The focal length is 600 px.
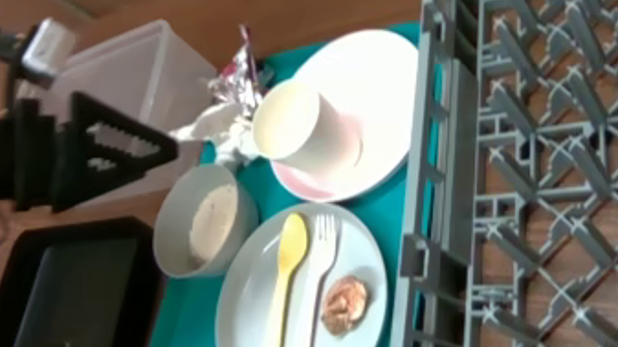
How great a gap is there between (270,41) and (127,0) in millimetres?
418

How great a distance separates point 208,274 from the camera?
1.998ft

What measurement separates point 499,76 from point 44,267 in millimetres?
655

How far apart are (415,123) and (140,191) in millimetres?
441

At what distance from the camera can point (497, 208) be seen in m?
0.450

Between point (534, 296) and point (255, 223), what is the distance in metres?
0.288

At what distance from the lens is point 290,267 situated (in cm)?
56.0

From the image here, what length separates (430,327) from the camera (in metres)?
0.395

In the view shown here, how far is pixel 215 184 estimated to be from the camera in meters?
0.654

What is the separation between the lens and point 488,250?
1.467 ft

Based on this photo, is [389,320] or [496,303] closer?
[496,303]

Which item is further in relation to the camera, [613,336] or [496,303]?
[496,303]

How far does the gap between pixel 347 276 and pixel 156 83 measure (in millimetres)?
321

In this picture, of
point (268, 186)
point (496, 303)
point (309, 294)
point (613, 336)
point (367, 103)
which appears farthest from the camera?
point (268, 186)

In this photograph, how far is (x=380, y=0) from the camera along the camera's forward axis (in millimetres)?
648

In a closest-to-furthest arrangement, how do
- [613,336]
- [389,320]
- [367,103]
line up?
[613,336], [389,320], [367,103]

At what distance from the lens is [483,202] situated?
45.9cm

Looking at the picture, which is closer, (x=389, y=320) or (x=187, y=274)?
(x=389, y=320)

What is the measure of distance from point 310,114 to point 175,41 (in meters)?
0.279

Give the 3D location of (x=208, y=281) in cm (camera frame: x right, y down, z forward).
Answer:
(-10.4, 11.3, 63.8)

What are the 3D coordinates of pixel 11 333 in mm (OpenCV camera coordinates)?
(-384, 207, 814)

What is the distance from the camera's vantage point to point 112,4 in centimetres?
106.6

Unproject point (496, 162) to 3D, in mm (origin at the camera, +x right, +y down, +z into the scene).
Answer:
(125, -7, 387)
